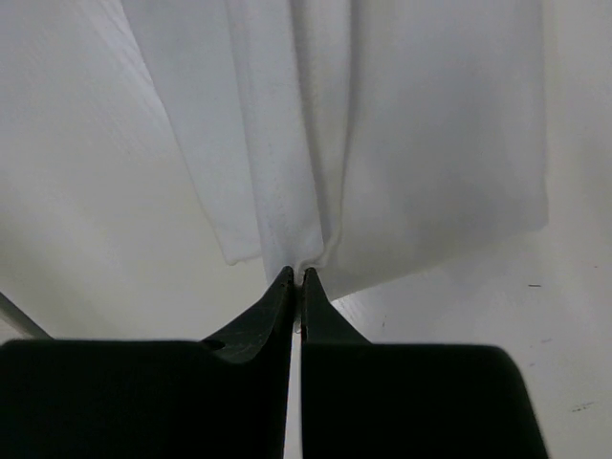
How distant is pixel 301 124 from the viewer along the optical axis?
193mm

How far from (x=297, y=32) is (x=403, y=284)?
0.520 ft

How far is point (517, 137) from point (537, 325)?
0.129 metres

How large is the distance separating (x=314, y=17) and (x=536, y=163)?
5.38 inches

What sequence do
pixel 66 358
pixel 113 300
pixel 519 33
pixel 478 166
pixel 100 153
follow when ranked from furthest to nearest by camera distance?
pixel 113 300, pixel 100 153, pixel 478 166, pixel 519 33, pixel 66 358

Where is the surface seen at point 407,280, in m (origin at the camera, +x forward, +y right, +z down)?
(0.240, 0.060, 0.034)

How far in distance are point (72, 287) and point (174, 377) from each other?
29.8 cm

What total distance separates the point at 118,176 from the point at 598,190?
0.276m

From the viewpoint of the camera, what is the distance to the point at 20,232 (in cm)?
25.9

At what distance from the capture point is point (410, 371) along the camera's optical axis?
0.032m

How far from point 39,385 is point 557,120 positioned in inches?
8.80

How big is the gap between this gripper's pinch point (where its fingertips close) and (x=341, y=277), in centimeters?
9.9

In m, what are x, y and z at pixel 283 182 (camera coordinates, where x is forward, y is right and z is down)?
(0.197, -0.016, -0.023)

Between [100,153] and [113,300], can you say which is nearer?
[100,153]

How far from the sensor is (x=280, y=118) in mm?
191

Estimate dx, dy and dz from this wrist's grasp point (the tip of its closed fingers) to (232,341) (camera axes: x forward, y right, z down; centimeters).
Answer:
(-7.3, -1.1, 0.4)

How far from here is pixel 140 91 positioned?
0.670 ft

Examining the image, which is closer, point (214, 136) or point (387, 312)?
point (214, 136)

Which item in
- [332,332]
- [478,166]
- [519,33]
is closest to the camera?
[332,332]

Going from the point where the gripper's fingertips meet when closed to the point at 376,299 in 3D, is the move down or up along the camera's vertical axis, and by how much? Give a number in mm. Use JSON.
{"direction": "down", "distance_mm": 29}

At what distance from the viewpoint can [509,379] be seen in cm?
3.2

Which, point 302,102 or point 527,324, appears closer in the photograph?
point 302,102

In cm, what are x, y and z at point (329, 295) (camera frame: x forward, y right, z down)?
(25.2, 1.0, 4.6)

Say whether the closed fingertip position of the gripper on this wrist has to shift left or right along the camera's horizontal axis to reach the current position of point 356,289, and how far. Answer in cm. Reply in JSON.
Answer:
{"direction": "right", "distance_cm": 3.3}

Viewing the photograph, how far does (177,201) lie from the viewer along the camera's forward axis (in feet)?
0.764

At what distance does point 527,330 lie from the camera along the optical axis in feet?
0.810

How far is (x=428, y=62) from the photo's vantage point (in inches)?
7.18
